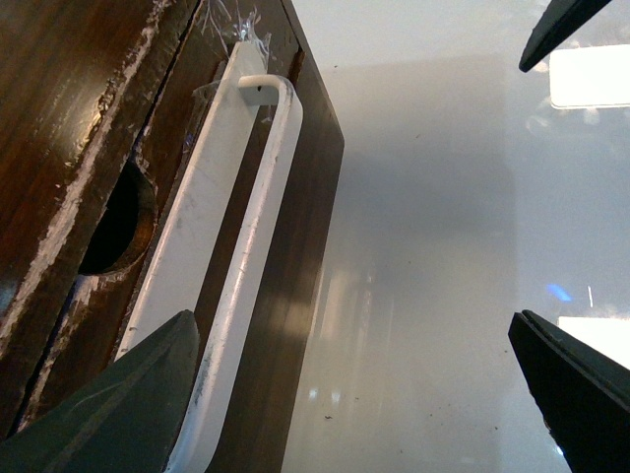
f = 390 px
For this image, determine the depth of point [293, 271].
I'd estimate 26.5 cm.
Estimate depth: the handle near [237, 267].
Somewhere near 14.0 cm.
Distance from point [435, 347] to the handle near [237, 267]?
~18.6 cm
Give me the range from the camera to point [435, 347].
It's 27.4 cm away.
